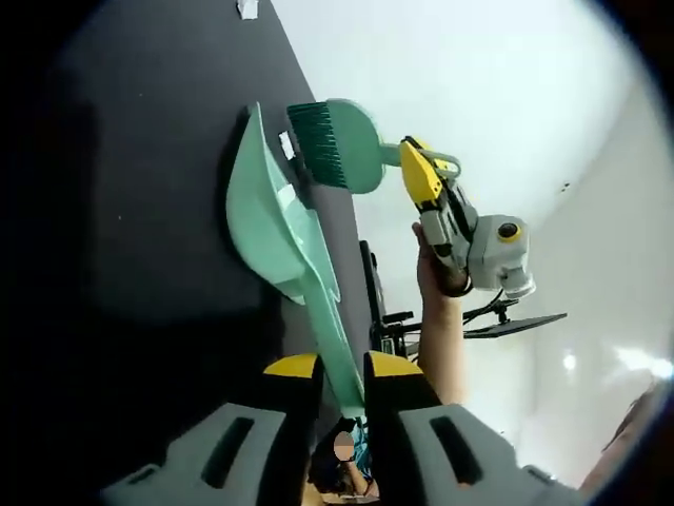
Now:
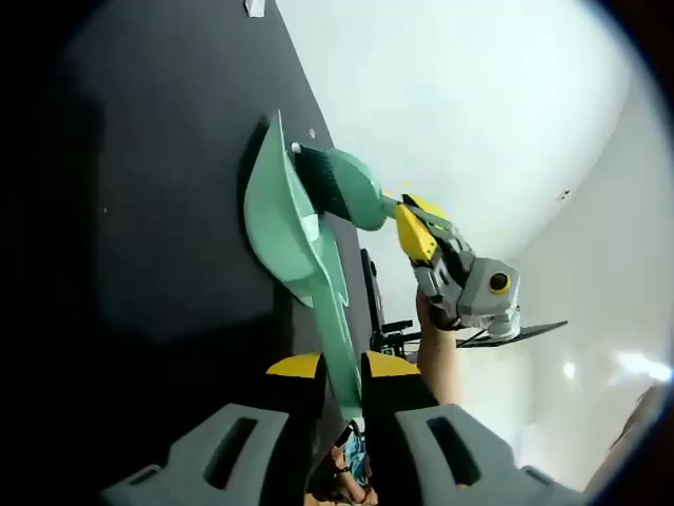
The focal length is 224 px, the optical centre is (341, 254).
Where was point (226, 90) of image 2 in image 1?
[211, 93]
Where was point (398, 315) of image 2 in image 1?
[399, 305]
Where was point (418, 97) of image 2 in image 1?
[415, 88]
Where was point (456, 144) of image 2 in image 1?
[455, 135]
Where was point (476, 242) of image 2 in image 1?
hidden
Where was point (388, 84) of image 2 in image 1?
[384, 76]
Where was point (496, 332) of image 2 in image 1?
moved
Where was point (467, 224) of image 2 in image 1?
hidden
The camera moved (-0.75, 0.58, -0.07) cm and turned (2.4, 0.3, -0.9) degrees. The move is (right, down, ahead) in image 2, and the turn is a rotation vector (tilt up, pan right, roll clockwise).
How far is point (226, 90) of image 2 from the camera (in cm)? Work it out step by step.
Same point in image 1: (211, 93)
Lens distortion: too large to triangulate
Estimated depth: about 9.7 cm
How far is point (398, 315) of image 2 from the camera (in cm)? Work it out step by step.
Same point in image 1: (399, 305)
Lens distortion: small
With the camera's turn undone = (399, 305) rotated by (-2.4, -0.3, 0.9) degrees = (397, 316)
Disparity in x = 397 - 398 = -1 px, too small to triangulate
Estimated depth: about 227.2 cm
